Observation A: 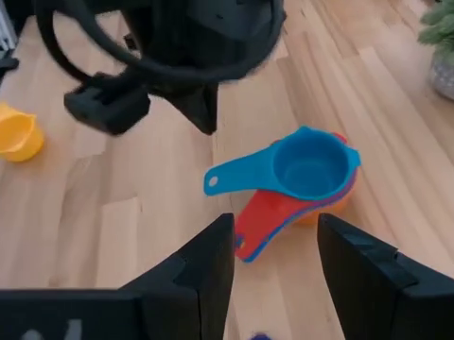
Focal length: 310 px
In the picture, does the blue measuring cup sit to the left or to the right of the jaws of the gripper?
Right

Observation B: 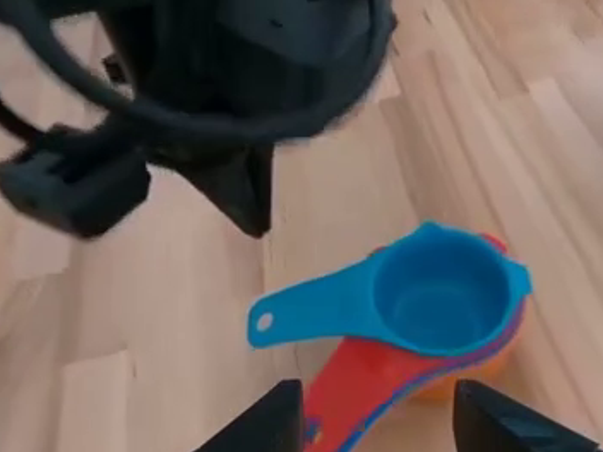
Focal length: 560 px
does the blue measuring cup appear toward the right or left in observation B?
Right

